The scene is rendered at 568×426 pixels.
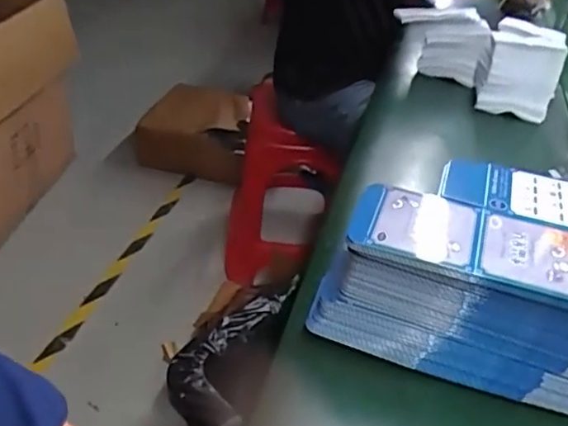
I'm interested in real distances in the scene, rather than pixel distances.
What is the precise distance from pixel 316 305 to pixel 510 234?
16.9 cm

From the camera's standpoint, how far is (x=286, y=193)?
1777mm

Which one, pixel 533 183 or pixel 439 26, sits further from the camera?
pixel 439 26

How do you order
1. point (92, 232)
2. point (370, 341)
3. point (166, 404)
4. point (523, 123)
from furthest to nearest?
1. point (92, 232)
2. point (166, 404)
3. point (523, 123)
4. point (370, 341)

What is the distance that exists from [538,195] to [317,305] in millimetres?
207

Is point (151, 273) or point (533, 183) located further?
point (151, 273)

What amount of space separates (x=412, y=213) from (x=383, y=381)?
0.14 metres

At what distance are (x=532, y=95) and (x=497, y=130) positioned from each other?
73 millimetres

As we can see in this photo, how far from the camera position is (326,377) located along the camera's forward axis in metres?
0.47

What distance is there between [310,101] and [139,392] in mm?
717

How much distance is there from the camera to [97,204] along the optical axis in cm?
139.1

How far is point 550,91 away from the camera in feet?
2.66

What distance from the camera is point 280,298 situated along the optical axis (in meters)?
0.81

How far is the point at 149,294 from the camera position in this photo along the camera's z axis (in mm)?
1440

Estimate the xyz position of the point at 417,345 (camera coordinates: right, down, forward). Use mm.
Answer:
(110, 109, 472)

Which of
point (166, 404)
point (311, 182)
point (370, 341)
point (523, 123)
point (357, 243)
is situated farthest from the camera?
point (311, 182)

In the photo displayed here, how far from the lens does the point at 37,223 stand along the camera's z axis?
1409mm

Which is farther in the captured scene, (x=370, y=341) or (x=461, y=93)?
(x=461, y=93)

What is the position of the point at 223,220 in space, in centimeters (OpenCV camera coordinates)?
(-16.6, 2.2, 159.3)

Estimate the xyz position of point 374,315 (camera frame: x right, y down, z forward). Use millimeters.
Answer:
(74, 84, 472)

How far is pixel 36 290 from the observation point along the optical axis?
4.743 feet

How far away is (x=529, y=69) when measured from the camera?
807 mm

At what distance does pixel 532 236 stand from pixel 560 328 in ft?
0.23
